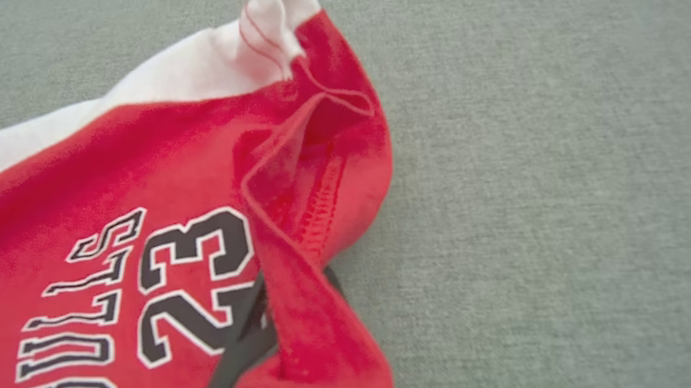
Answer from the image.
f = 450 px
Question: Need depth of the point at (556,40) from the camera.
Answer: 7.7in

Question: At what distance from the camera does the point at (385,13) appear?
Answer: 8.3in

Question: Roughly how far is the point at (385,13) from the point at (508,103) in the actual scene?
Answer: 2.9in

